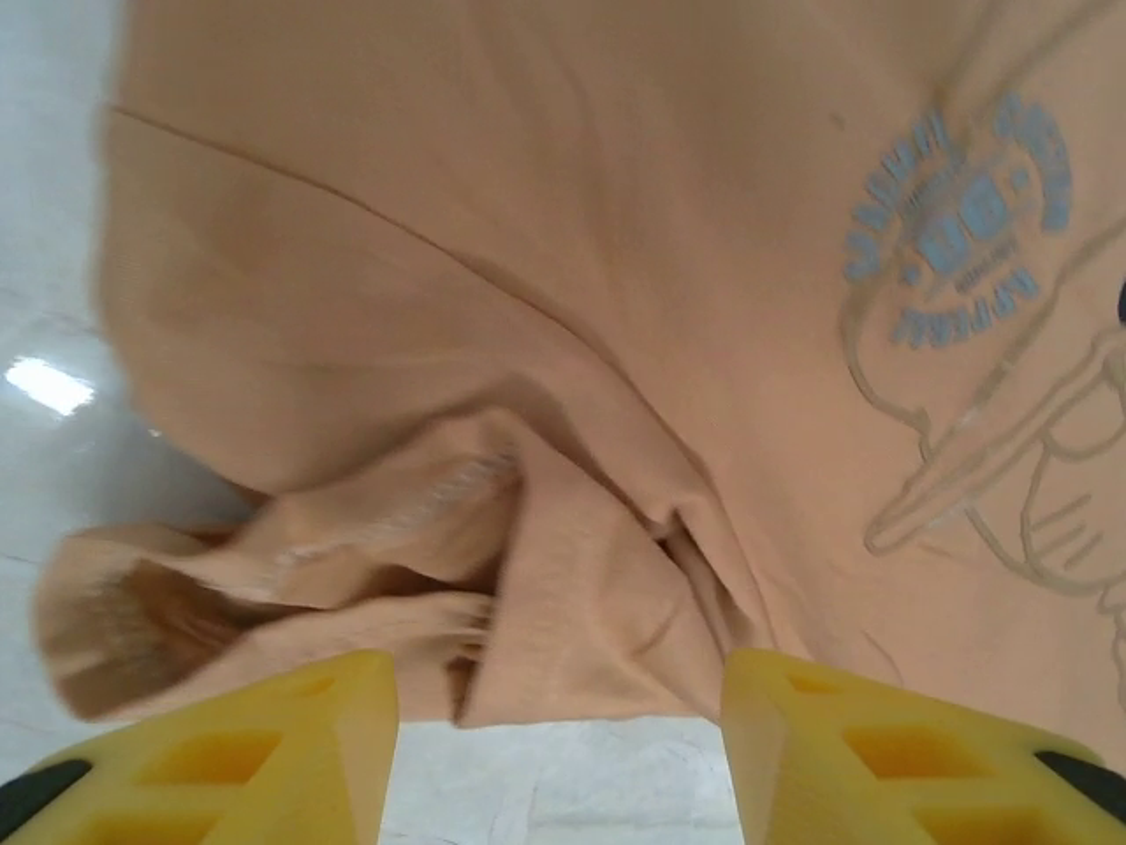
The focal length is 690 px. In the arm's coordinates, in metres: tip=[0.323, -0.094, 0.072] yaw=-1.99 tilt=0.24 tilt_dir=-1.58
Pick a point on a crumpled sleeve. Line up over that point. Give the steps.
Crumpled sleeve: pixel (352, 564)
Going straight down, the gripper lands at: (518, 566)
Error right in the picture ≈ -0.028 m
Error up in the picture ≈ 0.002 m
Picture right, in the arm's axes = (cos(yaw), sin(yaw)) = (cos(-1.99), sin(-1.99)) = (-0.407, -0.913)
Picture up, in the arm's axes = (-sin(yaw), cos(yaw)) = (0.913, -0.407)
Move = error right * picture right + error up * picture up = -0.028 * (-0.407, -0.913) + 0.002 * (0.913, -0.407) = (0.013, 0.025) m
New position = tip + move = (0.323, -0.094) + (0.013, 0.025) = (0.336, -0.069) m
Distance to move = sqrt(0.013^2 + 0.025^2) = 0.028 m
Lined up before moving (within 0.02 m)? 0.028 >= 0.02, so no
